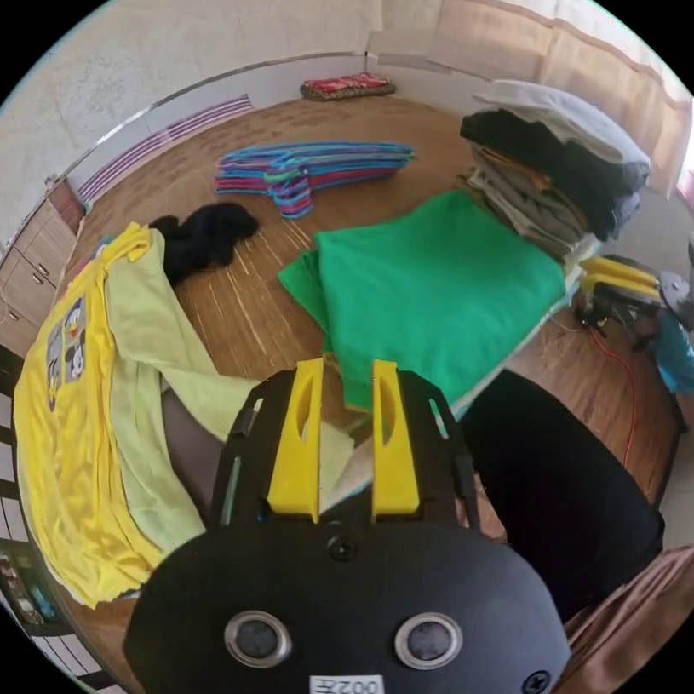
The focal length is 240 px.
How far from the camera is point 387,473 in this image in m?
0.067

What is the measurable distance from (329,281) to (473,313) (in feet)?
0.662

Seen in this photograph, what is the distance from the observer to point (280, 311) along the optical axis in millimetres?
368

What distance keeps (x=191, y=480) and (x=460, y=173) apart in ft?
3.166

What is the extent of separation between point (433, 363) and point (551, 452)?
0.208 meters

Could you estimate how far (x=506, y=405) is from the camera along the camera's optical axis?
1.034ft

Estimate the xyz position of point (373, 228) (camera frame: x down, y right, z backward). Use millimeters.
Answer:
(-205, 45, -387)

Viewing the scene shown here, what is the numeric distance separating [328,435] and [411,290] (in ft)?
0.733

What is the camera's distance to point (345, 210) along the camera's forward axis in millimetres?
488

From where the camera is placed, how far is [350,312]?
0.318 metres

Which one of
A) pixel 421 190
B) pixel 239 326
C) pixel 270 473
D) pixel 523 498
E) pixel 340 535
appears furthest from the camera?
pixel 421 190

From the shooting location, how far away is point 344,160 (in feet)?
1.497

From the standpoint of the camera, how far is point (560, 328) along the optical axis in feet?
3.341

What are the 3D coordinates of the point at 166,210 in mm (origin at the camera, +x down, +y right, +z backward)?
(-461, -602, -595)

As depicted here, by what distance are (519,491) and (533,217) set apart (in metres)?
0.519

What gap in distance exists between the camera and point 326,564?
0.130 feet

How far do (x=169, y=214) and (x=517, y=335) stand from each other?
947 millimetres

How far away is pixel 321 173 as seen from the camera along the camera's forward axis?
48.7 cm

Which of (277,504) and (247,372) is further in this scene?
(247,372)

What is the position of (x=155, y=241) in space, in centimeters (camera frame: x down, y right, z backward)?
(-21.5, -38.3, -36.5)

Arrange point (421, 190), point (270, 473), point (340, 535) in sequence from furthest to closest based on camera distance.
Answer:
point (421, 190) → point (270, 473) → point (340, 535)

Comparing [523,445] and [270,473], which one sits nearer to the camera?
[270,473]

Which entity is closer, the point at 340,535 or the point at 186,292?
the point at 340,535
